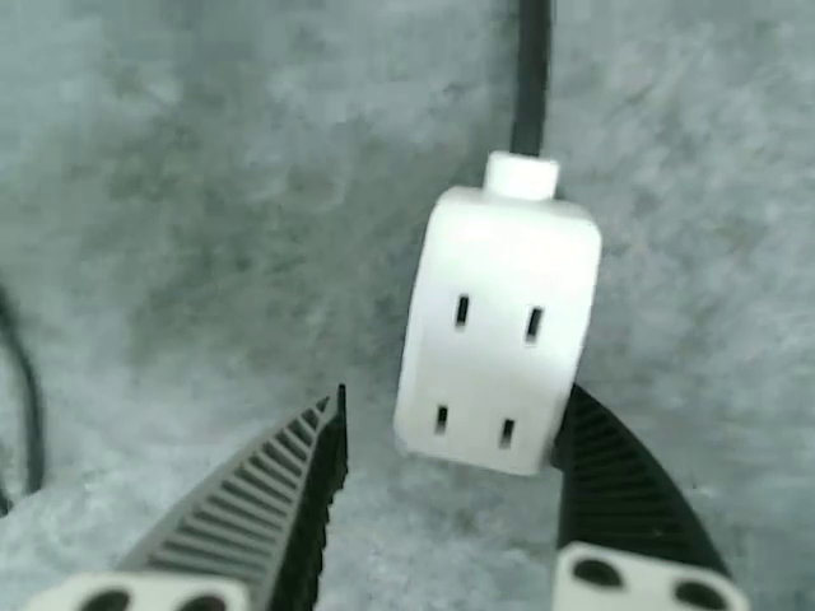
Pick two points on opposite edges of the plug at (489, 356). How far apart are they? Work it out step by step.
Real size ≈ 5.5 cm
Endpoints: (467, 463), (532, 158)
Size in pixels = √((532 − 467)² + (463 − 158)²) = 312 px
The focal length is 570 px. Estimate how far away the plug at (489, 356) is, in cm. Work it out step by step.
Depth = focal length × real size / size in pixels = 570 × 5.5 / 312 = 10.0 cm
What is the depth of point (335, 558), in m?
0.14
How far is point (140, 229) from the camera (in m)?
0.12
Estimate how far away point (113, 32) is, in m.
0.11
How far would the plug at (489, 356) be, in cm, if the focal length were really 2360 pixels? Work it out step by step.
Depth = focal length × real size / size in pixels = 2360 × 5.5 / 312 = 41.6 cm
